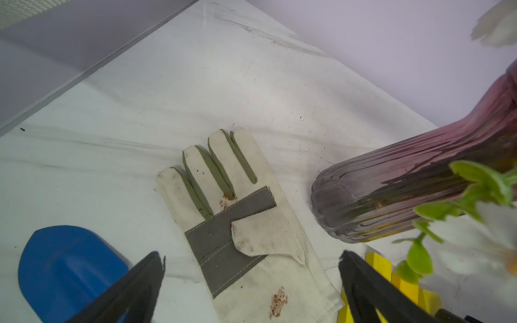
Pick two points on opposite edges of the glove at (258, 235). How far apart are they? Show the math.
Actual size: about 13.6 cm
Edges: (200, 267), (295, 216)
Size in the image = sqrt((295 - 200)^2 + (267 - 216)^2) = 108 px
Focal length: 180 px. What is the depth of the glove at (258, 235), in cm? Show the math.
Distance from the camera = focal length * actual size / size in the image = 180 * 13.6 / 108 = 22.7 cm
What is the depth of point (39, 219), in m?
0.185
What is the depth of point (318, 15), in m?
0.402
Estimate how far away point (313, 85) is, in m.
0.386
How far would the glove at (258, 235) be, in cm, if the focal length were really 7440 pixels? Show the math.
Distance from the camera = focal length * actual size / size in the image = 7440 * 13.6 / 108 = 936.9 cm
